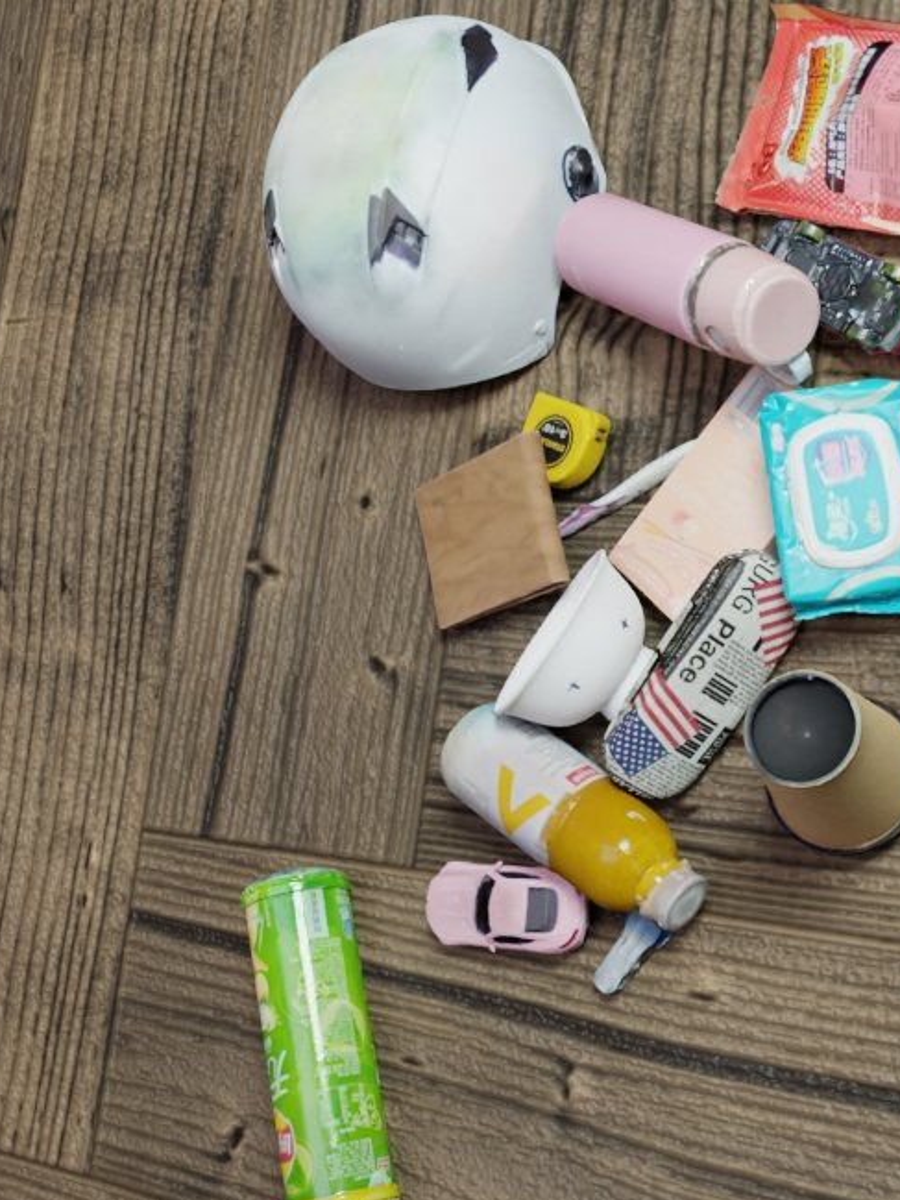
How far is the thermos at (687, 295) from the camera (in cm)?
101.5
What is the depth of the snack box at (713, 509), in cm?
102.5
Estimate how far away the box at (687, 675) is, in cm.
100.0
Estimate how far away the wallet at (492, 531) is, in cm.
109.0
